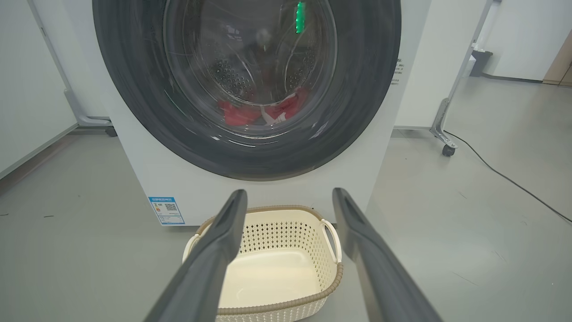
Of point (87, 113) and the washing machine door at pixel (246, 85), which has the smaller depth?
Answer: the washing machine door at pixel (246, 85)
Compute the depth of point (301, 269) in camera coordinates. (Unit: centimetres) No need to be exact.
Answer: around 55 cm
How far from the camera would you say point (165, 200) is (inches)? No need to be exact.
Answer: around 22 in
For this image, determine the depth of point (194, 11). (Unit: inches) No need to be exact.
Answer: around 14 in
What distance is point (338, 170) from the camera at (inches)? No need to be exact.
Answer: around 20 in
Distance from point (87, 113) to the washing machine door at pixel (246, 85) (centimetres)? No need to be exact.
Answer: around 107 cm
